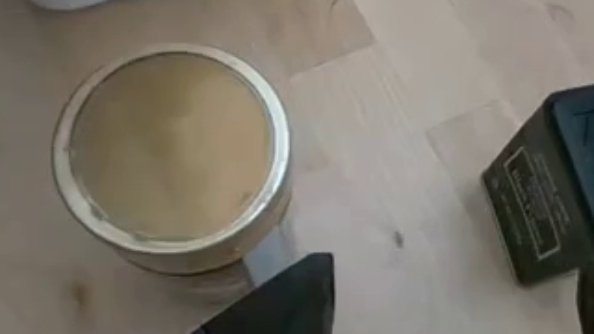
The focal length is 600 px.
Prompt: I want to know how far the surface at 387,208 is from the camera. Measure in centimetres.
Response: 26.7 centimetres

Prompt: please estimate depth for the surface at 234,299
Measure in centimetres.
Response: 25.3 centimetres

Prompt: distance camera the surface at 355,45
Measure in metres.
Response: 0.295 metres

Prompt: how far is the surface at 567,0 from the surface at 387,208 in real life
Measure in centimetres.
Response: 15.5 centimetres

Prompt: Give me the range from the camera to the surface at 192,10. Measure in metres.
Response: 0.301 metres

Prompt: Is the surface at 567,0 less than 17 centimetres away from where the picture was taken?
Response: nope

